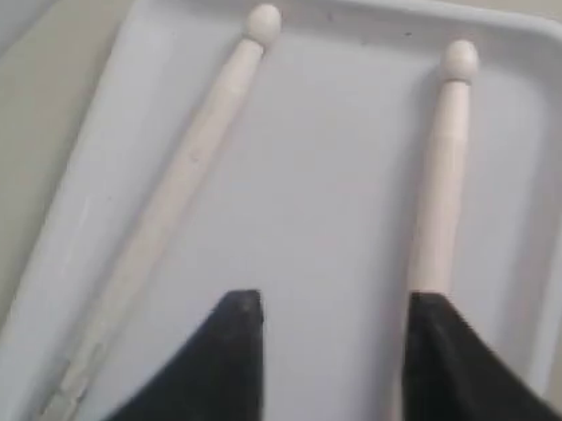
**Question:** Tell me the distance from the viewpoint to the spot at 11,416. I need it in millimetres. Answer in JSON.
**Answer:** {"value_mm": 263}

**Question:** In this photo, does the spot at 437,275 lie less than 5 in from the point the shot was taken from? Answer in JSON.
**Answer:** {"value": false}

